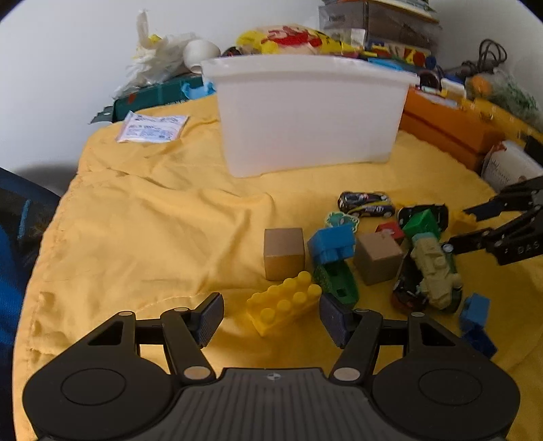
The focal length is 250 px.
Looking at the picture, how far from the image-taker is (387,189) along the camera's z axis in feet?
0.940

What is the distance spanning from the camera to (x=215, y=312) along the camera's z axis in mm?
120

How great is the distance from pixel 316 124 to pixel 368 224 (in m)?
0.130

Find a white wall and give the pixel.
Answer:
(67, 51)

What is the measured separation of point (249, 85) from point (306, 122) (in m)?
0.081

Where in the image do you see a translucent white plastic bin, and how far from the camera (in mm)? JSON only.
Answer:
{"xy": [309, 114], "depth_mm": 258}

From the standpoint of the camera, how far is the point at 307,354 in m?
0.150

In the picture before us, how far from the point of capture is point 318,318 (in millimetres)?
168

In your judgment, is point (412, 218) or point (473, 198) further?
point (473, 198)

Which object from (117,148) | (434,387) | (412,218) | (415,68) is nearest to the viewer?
(434,387)

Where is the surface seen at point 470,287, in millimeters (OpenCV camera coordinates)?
(186, 43, 178)

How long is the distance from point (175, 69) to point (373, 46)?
51.7 centimetres

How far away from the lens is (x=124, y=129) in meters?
0.372

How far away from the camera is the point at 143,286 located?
0.181 meters

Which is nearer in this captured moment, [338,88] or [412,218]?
[412,218]

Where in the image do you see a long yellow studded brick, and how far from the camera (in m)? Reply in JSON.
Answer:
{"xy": [283, 307], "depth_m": 0.152}

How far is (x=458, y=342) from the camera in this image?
0.064 m

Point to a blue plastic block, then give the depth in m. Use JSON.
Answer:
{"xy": [332, 243], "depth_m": 0.168}

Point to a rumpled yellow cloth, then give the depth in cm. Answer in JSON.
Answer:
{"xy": [153, 221], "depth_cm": 23.0}

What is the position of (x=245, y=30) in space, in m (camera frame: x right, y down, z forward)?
(-0.072, -0.618, 0.551)

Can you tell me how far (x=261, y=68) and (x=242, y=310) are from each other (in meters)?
0.216

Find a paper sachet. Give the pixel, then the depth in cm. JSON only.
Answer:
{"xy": [153, 127], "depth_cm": 38.2}

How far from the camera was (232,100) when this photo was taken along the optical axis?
0.230 m
